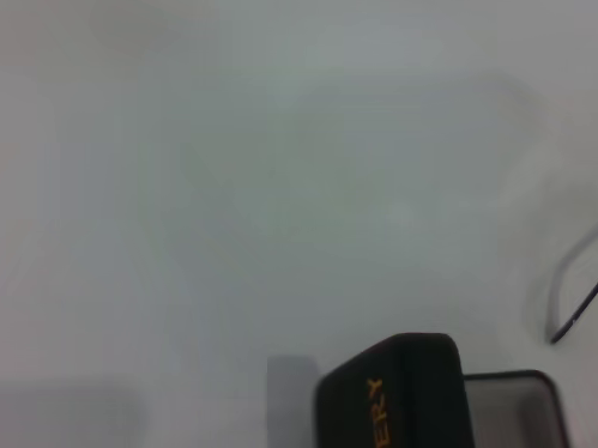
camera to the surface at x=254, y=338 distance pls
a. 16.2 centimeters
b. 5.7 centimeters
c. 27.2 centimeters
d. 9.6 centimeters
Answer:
c
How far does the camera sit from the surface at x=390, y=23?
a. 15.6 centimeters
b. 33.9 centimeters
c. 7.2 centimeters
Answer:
b
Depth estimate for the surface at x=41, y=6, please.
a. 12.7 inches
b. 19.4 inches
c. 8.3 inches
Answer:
a
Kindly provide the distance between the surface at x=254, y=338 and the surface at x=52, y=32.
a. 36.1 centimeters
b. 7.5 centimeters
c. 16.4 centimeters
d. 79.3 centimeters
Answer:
c
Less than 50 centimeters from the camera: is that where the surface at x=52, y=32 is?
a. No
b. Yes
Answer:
b
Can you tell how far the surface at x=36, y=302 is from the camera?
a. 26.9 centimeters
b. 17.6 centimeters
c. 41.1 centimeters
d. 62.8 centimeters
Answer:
a
